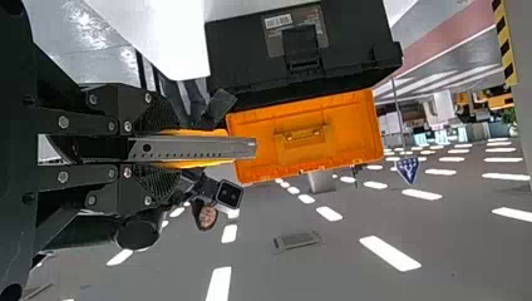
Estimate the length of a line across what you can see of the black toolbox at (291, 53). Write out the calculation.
Physical size ≈ 32.7 cm
Endpoints: (210, 68), (391, 36)
Apparent size = √((391 - 210)² + (68 - 36)²) = 184 px
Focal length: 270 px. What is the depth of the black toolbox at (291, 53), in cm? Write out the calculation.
Depth = focal length × physical size / apparent size = 270 × 32.7 / 184 = 48.0 cm
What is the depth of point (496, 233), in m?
3.73
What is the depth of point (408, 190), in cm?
655.1
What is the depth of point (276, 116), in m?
0.70
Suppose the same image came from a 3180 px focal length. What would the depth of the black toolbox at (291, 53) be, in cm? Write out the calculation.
Depth = focal length × physical size / apparent size = 3180 × 32.7 / 184 = 565.1 cm
